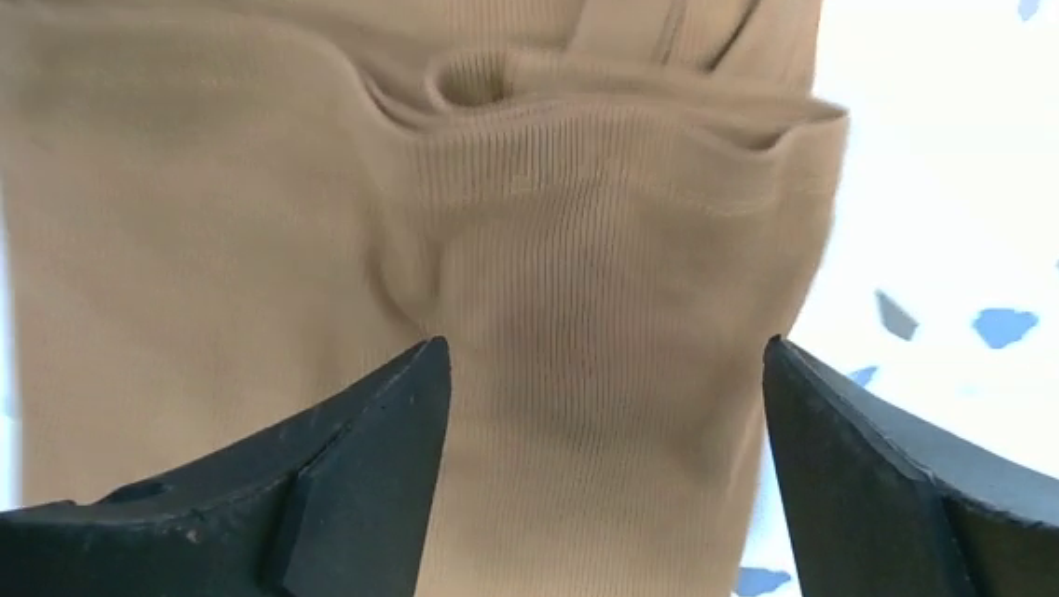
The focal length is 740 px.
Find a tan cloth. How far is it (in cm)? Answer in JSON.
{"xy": [362, 83], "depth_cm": 17.1}
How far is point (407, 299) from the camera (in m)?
0.186
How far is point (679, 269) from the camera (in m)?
0.180
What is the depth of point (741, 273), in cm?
18.2
